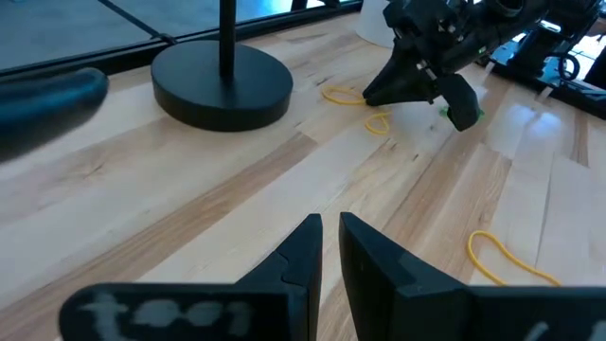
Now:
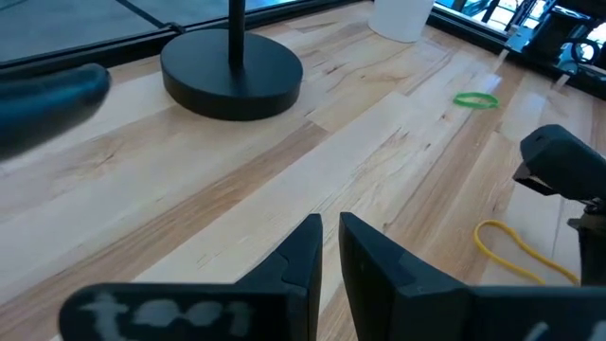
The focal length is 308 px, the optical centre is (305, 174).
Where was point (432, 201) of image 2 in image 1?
[419, 211]
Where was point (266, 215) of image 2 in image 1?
[255, 226]
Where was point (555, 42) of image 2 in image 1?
[538, 55]
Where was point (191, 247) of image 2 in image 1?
[180, 259]
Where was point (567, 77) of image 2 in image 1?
[550, 89]
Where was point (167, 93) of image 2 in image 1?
[157, 104]
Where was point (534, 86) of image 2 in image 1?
[519, 98]
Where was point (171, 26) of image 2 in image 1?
[163, 36]
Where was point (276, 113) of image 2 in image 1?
[267, 124]
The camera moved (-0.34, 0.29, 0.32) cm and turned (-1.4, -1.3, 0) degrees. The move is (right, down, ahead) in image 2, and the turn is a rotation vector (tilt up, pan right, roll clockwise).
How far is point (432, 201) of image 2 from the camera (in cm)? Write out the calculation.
In image 1: (419, 211)
Lens distortion: small
Without the rotation = (419, 211) rotated by (1.4, 1.3, 0) degrees = (427, 204)
Disparity in x = 427 - 432 = -5 px, too small to triangulate
Estimated depth: about 28.2 cm
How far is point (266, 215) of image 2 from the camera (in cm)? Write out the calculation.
In image 1: (255, 226)
Lens distortion: small
Without the rotation = (255, 226) rotated by (1.4, 1.3, 0) degrees = (262, 218)
Disparity in x = 262 - 266 = -4 px, too small to triangulate
Estimated depth: about 23.8 cm
